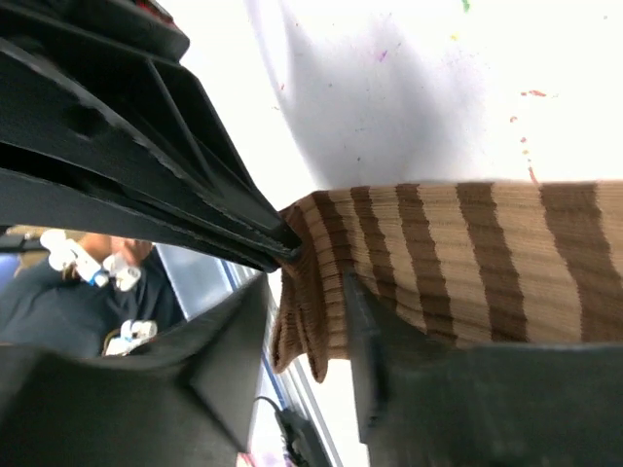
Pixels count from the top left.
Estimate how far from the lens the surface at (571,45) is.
7.3 cm
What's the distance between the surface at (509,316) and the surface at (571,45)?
6.6 cm
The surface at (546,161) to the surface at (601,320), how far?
3.7 cm
